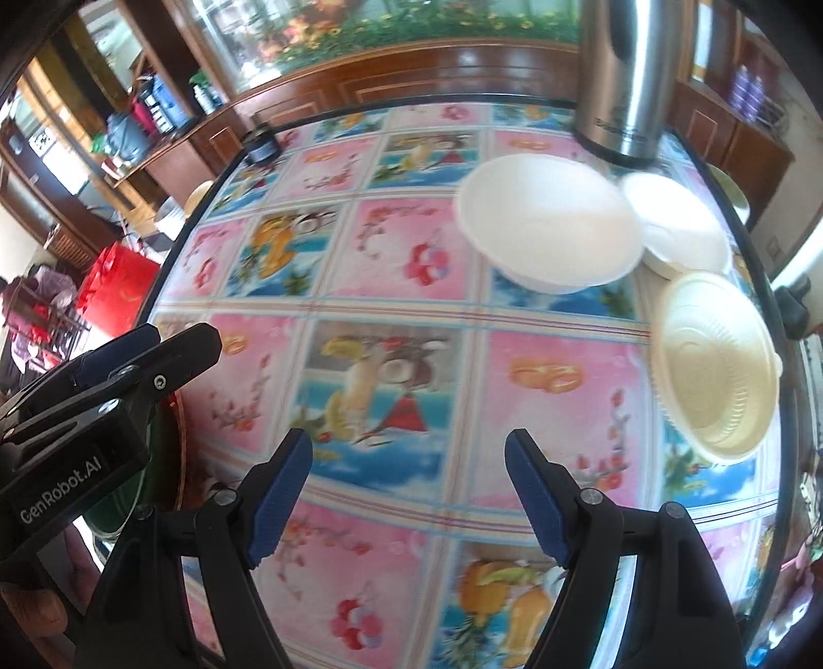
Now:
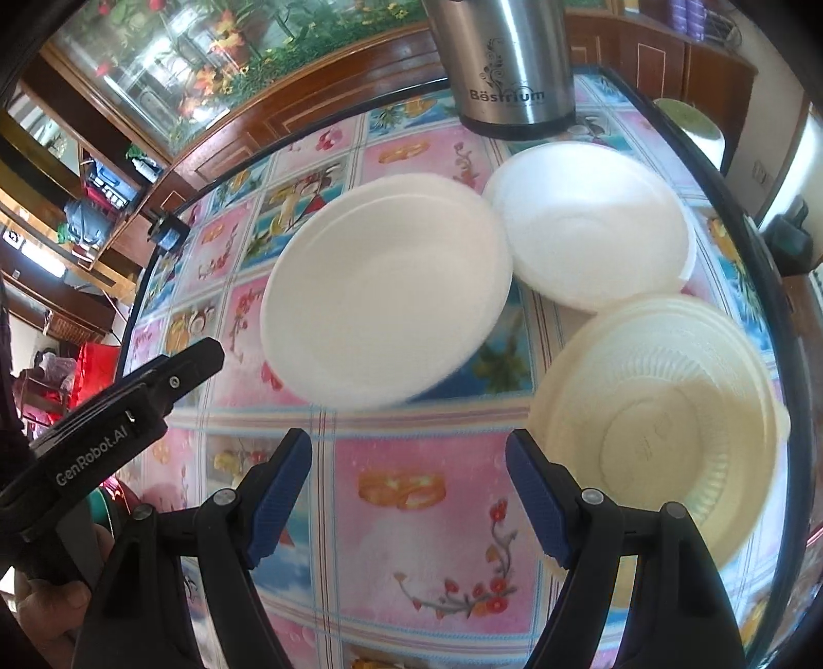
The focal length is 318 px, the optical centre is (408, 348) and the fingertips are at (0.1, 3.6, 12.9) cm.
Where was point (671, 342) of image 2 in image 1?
[713, 308]
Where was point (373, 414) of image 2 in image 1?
[527, 314]
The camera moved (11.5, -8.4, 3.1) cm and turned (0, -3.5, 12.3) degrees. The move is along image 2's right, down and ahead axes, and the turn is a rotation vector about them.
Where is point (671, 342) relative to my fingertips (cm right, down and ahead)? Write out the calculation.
Same point in image 1: (713, 308)
Lens distortion: too large to triangulate
Estimated depth ≈ 12.1 cm
Right of the camera ≈ 13.4 cm
Down from the camera ≈ -0.3 cm
Offset = (right, down, depth) - fingertips = (13.4, -0.3, 12.1) - (0.1, 3.6, 12.9) = (13.3, -3.9, -0.8) cm
If I closed now, would that point be between the fingertips? no
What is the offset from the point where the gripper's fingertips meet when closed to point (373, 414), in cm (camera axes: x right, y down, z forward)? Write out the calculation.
Same point in image 1: (527, 314)
Lens distortion: small
With the camera's turn undone = (527, 314) rotated by (0, 3.5, -12.3) degrees = (539, 286)
Parallax in x = 539 - 373 = 166 px
Pixels from centre = 539 - 408 = 131 px
Depth = (focal length * move right - pixels from centre * move ahead) / parallax = (318 * 11.5 - 131 * 3.1) / 166 = (3657 - 406.1) / 166 = 3250.9 / 166 = 19.6 cm
Right of the camera = (x - centre x) * depth / focal length = (373 - 408) * 19.6 / 318 = -2.2 cm
Down from the camera = (y - centre y) * depth / focal length = (414 - 348) * 19.6 / 318 = 4.1 cm
Offset = (right, down, depth) - fingertips = (-2.2, 4.1, 19.6) - (0.1, 3.6, 12.9) = (-2.3, 0.5, 6.7) cm
If I closed now, would that point be between the fingertips? no
